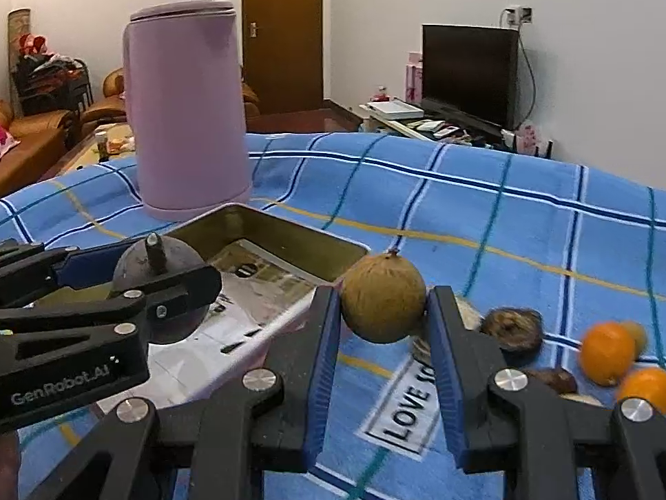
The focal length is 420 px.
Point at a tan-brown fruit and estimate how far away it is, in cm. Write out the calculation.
Position in the image: (380, 288)
Edges: (351, 329), (414, 266)
Size in the image = sqrt((414 - 351)^2 + (329 - 266)^2) = 89 px
Physical size: about 2.6 cm
Distance = focal length * physical size / size in the image = 420 * 2.6 / 89 = 12.3 cm
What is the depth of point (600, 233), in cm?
34.7
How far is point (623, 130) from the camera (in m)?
1.35
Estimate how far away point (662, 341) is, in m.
0.24
